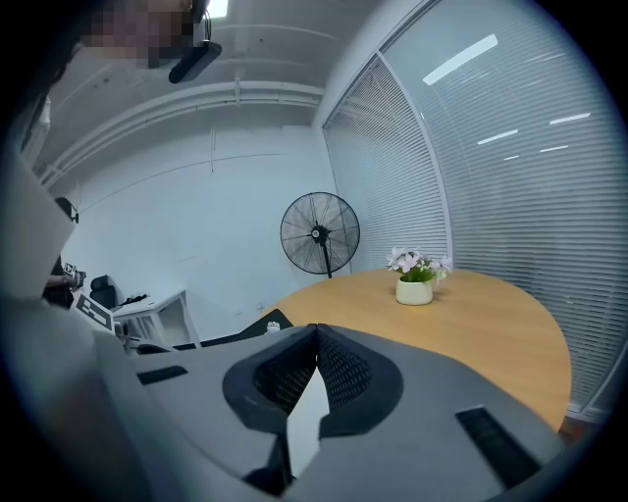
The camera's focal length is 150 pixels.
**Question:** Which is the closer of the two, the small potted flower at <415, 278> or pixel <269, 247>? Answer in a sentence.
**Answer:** Of the small potted flower at <415, 278> and pixel <269, 247>, the shallower in depth is the small potted flower at <415, 278>.

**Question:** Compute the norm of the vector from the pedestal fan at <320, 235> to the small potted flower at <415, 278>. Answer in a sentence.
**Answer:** The segment joining the pedestal fan at <320, 235> and the small potted flower at <415, 278> has a length of 1.03 meters.

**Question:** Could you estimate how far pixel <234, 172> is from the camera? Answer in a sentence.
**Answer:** Pixel <234, 172> lies at roughly 1.44 meters from the camera.

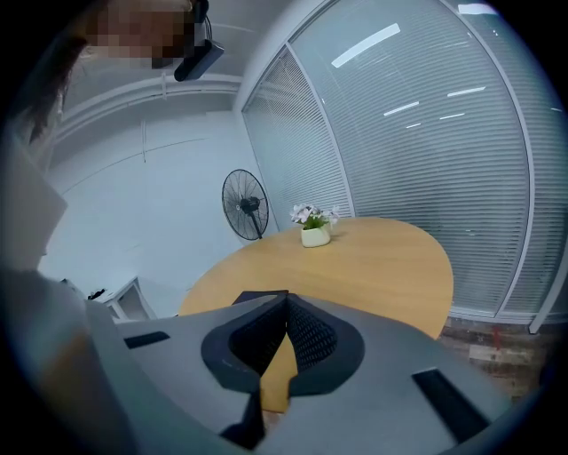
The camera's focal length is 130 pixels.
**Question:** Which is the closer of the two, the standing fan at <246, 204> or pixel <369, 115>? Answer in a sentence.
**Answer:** Of the standing fan at <246, 204> and pixel <369, 115>, the shallower in depth is pixel <369, 115>.

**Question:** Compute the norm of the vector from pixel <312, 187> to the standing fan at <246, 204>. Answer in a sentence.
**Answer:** The segment joining pixel <312, 187> and the standing fan at <246, 204> has a length of 0.72 meters.

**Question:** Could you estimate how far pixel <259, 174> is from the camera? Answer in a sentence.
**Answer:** Pixel <259, 174> lies at roughly 1.66 meters from the camera.

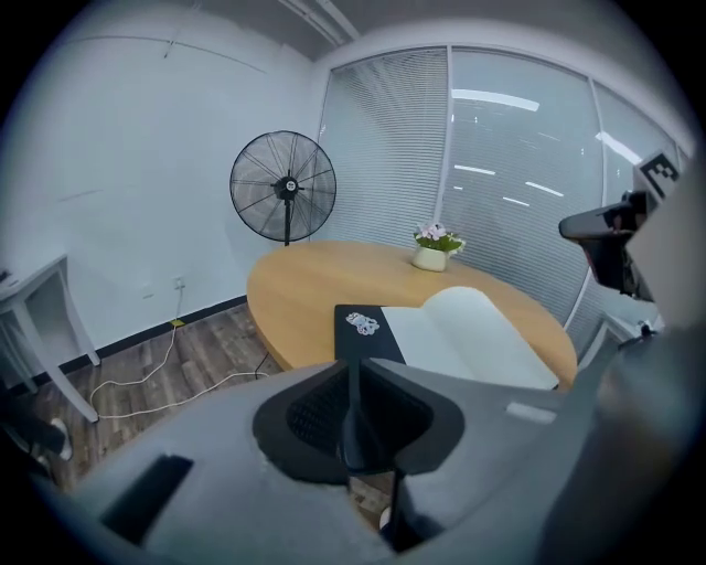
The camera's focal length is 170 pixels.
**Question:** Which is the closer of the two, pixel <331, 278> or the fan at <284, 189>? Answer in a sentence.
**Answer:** Of pixel <331, 278> and the fan at <284, 189>, the shallower in depth is pixel <331, 278>.

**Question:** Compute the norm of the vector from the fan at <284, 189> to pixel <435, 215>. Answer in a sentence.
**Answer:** The segment joining the fan at <284, 189> and pixel <435, 215> has a length of 1.02 meters.

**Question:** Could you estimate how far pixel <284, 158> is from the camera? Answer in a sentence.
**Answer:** Pixel <284, 158> lies at roughly 0.94 meters from the camera.

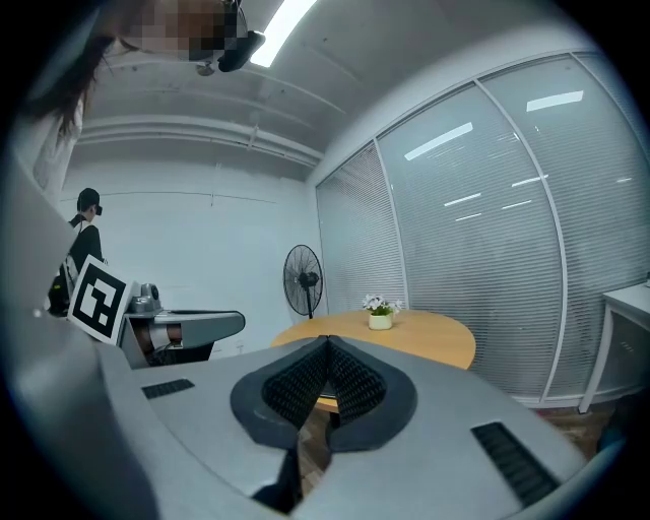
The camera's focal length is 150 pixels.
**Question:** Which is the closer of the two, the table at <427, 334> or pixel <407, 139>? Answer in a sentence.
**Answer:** Of the table at <427, 334> and pixel <407, 139>, the shallower in depth is the table at <427, 334>.

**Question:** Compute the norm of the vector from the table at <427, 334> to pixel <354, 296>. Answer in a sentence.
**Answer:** The segment joining the table at <427, 334> and pixel <354, 296> has a length of 1.02 meters.

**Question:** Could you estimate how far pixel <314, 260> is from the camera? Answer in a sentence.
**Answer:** Pixel <314, 260> lies at roughly 1.73 meters from the camera.

